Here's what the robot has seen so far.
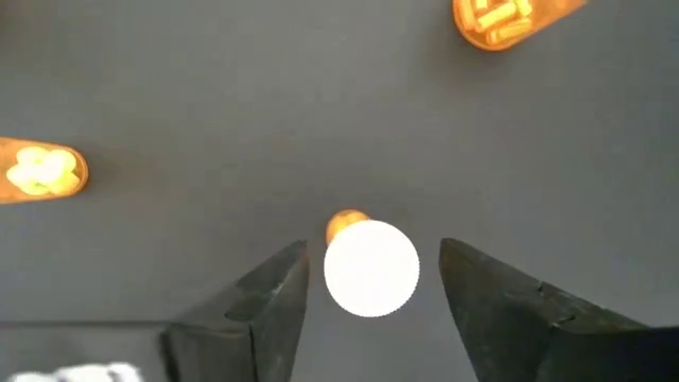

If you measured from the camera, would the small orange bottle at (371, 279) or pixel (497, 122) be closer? small orange bottle at (371, 279)
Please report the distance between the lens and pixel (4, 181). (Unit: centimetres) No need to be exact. 12
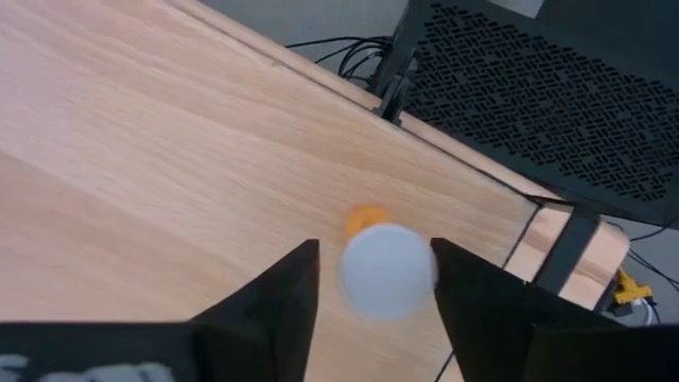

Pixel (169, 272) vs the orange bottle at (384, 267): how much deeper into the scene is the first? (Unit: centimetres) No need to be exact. 6
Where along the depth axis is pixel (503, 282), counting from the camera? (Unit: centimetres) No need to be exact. 7
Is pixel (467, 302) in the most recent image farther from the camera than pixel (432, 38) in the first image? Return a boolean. false
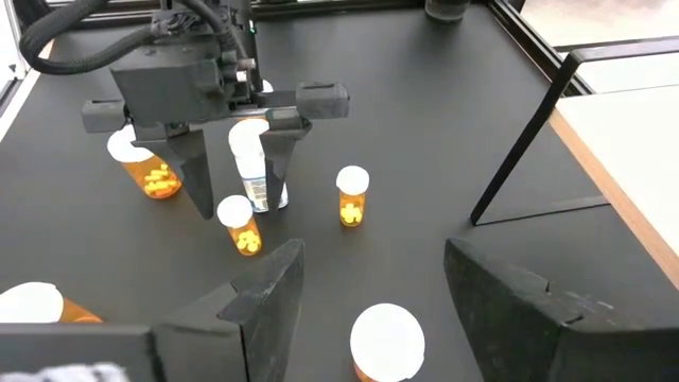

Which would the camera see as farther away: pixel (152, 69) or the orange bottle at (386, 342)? orange bottle at (386, 342)
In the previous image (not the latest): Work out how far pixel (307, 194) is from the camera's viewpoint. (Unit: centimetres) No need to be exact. 15
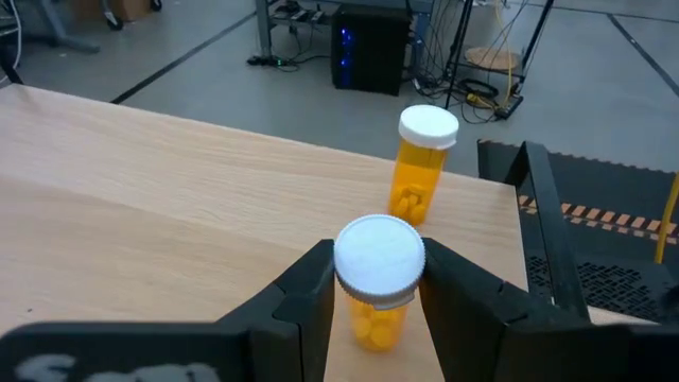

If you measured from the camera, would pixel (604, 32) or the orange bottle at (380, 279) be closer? orange bottle at (380, 279)
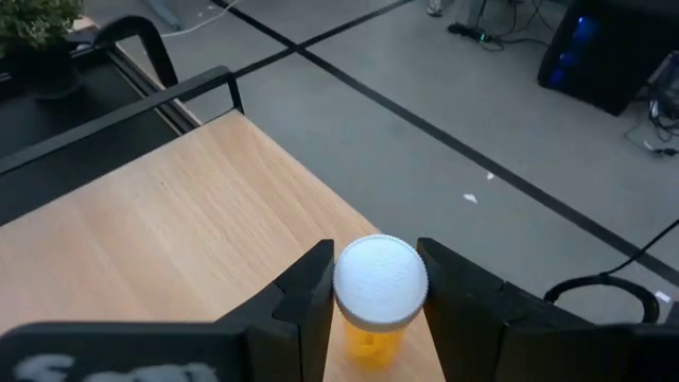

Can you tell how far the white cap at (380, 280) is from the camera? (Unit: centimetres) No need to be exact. 9
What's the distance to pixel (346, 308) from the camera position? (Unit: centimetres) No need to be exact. 9
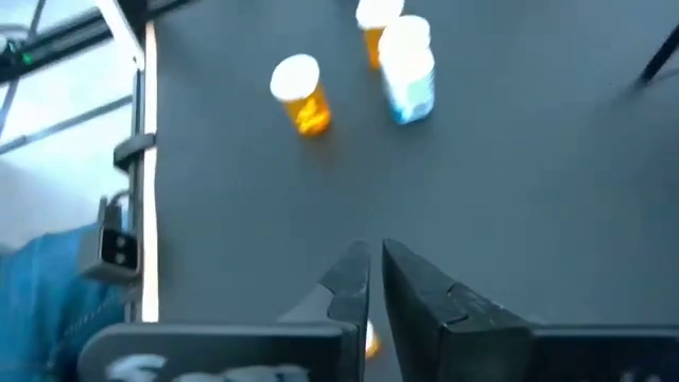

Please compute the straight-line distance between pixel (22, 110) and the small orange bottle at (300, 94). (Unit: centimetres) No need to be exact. 270
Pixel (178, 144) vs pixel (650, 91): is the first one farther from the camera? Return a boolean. true
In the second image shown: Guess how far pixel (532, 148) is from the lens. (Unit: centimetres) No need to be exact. 60
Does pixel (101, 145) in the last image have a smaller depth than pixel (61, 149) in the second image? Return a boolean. false
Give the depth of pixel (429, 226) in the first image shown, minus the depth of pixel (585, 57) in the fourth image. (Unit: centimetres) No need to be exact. -283
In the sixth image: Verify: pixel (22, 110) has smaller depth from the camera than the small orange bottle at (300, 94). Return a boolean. false
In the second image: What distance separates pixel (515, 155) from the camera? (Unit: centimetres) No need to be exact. 60
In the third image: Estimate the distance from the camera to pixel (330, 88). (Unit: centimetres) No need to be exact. 22
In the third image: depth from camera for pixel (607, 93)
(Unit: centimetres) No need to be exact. 22
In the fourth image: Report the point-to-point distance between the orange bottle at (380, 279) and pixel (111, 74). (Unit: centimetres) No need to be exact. 294
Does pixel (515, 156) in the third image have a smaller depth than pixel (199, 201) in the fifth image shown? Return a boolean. false
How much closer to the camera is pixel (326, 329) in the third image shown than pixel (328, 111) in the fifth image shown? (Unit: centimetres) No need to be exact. 153
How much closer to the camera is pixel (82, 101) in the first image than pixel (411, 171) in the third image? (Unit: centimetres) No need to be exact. 23
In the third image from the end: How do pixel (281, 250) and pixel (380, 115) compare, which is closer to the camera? pixel (281, 250)
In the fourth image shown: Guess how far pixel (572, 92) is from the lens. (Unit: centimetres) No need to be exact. 250
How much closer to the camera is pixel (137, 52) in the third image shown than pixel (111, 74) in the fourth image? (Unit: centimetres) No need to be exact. 221
